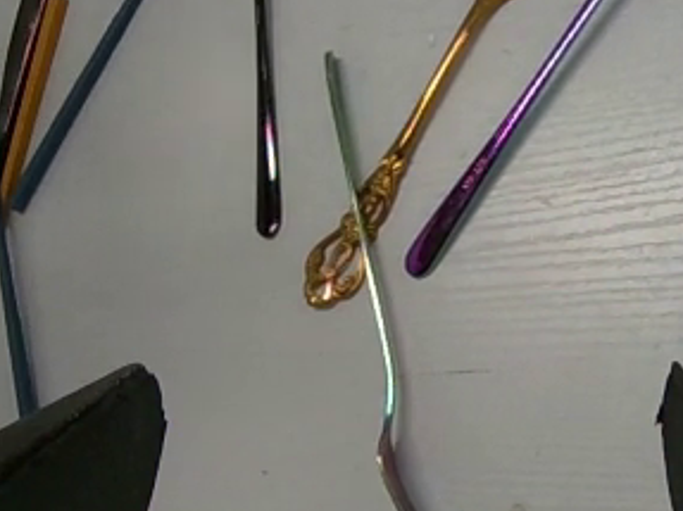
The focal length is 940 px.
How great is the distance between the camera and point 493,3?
35.1 centimetres

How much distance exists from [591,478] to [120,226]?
23.4cm

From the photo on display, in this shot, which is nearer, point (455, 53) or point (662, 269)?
point (662, 269)

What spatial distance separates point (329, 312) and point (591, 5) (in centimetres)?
15.0

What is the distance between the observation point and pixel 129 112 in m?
0.43

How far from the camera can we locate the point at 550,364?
321 mm

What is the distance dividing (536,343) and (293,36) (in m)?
0.17

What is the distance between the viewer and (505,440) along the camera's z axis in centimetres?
32.5

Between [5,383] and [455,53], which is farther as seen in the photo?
[5,383]

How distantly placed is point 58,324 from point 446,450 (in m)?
0.20

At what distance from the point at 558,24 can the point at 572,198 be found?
0.216 feet

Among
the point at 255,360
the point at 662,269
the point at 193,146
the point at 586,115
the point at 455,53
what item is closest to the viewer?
the point at 662,269

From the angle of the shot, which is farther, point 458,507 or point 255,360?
point 255,360

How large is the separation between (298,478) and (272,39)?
0.18 metres

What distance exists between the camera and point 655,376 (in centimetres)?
30.2

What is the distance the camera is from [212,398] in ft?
1.27

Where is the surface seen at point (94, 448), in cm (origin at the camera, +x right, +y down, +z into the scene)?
(-3.2, 2.5, 12.4)

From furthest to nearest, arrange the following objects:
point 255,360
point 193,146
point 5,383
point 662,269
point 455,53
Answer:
point 5,383 > point 193,146 > point 255,360 > point 455,53 > point 662,269

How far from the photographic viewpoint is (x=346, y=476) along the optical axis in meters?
0.35

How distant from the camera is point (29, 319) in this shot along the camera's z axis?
0.44 m

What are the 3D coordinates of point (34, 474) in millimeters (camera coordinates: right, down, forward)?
(-34, 24, 107)

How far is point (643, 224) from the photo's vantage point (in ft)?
1.02

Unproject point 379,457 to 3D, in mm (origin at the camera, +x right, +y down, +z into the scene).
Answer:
(15, 75, 343)
